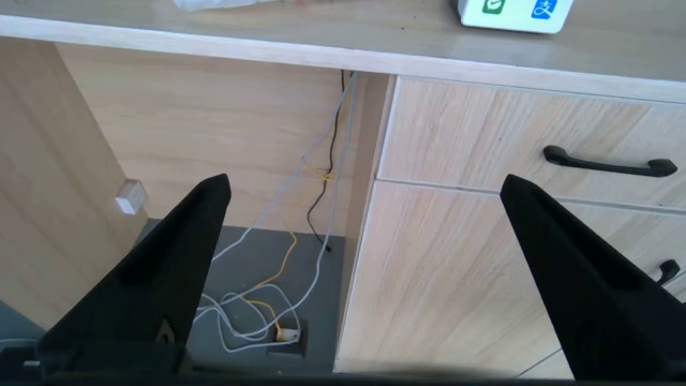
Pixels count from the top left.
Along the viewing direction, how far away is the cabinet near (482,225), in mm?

The depth is 430mm.

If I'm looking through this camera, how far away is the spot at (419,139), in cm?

Depth: 34.0cm.

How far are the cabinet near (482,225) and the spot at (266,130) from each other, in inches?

Somewhere around 27.8in.

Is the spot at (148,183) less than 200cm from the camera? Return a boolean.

true

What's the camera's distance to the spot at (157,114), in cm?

Depth: 97.8cm.

